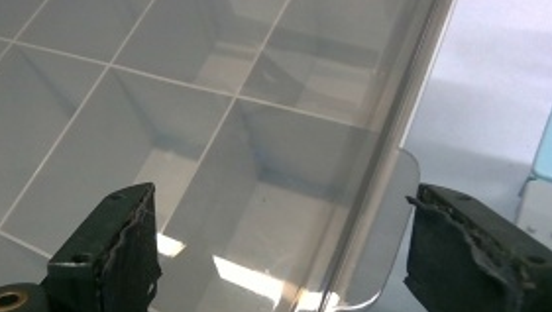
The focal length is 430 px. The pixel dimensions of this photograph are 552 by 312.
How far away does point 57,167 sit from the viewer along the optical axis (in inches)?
6.45

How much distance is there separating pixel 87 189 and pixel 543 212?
0.535 feet

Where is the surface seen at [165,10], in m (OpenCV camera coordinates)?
(-0.052, -0.068, 0.200)

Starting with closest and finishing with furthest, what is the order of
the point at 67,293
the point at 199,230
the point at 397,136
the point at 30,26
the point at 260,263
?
the point at 67,293, the point at 397,136, the point at 199,230, the point at 260,263, the point at 30,26

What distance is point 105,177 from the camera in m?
0.188

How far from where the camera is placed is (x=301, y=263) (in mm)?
177

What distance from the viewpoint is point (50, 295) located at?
0.064m

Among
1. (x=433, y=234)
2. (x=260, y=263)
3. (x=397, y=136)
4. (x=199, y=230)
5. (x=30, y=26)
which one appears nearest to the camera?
(x=433, y=234)

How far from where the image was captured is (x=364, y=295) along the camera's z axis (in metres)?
0.097

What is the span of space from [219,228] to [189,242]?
2.2cm

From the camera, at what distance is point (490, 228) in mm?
77

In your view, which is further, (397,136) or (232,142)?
(232,142)

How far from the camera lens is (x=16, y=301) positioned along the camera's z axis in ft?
0.203

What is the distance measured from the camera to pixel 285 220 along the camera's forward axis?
7.35 inches

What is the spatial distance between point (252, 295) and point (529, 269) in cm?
12.4

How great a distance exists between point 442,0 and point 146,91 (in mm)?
116

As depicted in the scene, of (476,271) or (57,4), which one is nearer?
(476,271)

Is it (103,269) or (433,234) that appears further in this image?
(433,234)

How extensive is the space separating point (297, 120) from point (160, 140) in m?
0.091

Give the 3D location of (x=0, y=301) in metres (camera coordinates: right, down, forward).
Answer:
(-0.043, 0.022, 0.061)

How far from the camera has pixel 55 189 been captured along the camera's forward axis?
0.540ft

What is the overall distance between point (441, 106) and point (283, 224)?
0.304 feet

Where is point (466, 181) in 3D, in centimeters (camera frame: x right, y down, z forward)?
(8.1, 1.1, 18.7)
